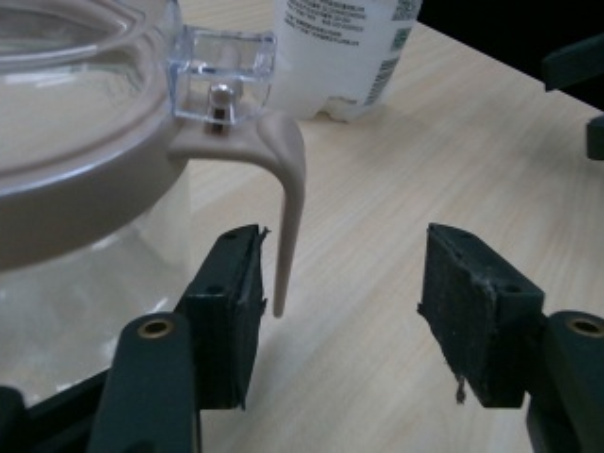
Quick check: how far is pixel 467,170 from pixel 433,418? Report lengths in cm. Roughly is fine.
Around 16 cm.

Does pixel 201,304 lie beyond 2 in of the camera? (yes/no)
Yes.

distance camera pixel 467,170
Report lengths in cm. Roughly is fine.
Around 25 cm.

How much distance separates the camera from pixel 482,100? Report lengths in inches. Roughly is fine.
Around 13 in.

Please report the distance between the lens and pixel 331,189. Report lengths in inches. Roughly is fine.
Around 8 in.

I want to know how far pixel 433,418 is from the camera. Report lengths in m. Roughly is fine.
Around 0.14 m.

